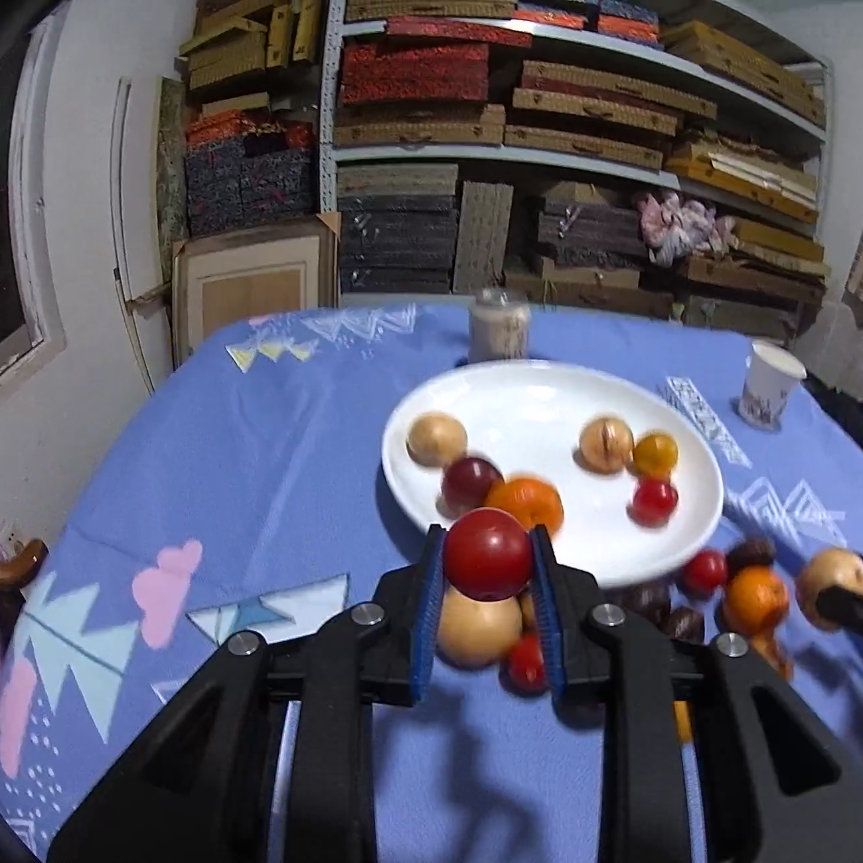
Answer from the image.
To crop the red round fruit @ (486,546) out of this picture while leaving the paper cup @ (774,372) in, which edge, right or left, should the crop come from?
Left.

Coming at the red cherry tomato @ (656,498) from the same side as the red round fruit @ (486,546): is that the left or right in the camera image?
Left.

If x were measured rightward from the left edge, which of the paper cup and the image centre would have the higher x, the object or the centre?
The object.

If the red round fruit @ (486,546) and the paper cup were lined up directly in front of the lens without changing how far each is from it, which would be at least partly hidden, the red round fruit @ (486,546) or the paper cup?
The paper cup.

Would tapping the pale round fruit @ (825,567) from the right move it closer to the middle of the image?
Yes.

